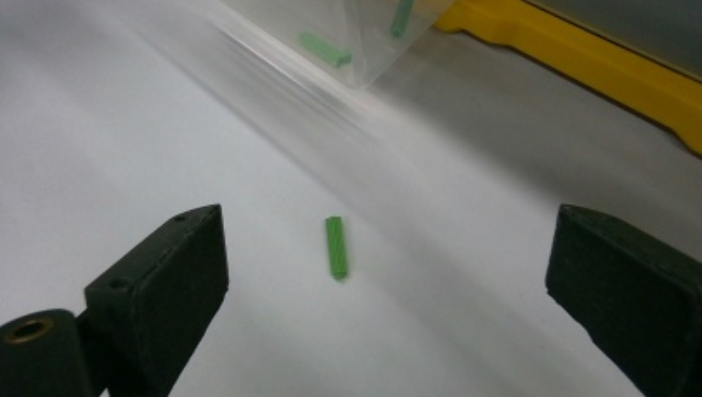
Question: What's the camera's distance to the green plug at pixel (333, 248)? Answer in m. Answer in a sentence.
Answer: It's roughly 0.153 m from the lens.

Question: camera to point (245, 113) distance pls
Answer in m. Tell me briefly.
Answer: 0.187 m, roughly.

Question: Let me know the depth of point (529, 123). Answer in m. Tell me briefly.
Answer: Depth: 0.168 m.

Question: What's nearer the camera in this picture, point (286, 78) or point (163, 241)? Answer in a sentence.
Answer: Point (163, 241) sits closer.

